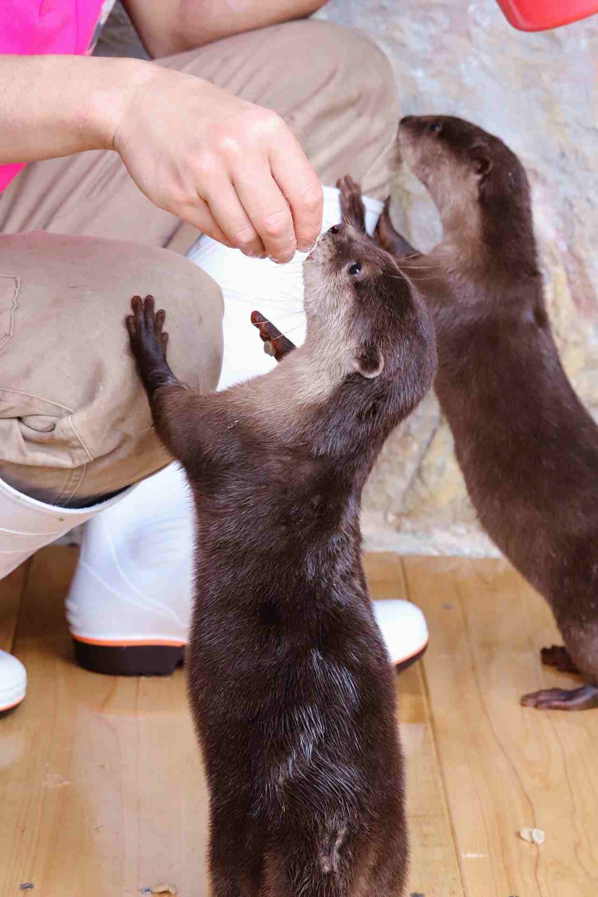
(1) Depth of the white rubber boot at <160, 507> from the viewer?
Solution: 123.7 cm.
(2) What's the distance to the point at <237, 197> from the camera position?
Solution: 85.6 cm.
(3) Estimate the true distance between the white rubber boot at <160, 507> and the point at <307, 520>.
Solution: 30.9 cm.
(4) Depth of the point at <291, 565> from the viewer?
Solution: 93.5 cm.
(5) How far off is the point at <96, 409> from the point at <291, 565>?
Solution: 14.3 cm.
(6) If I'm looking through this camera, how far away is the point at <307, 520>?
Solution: 94.8 cm.
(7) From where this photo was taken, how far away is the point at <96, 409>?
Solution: 95.3 cm.
